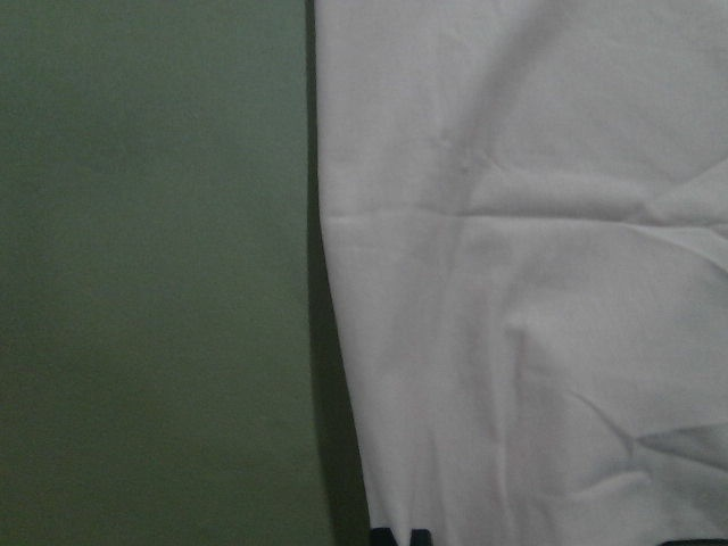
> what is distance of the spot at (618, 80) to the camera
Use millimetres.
194
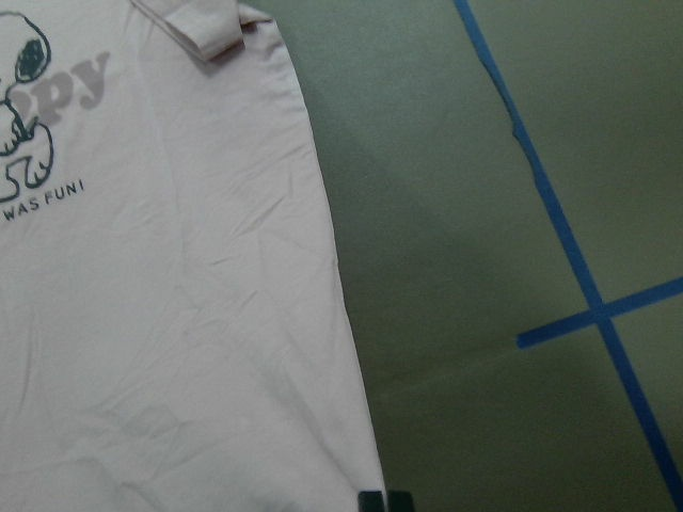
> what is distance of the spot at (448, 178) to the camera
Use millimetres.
366
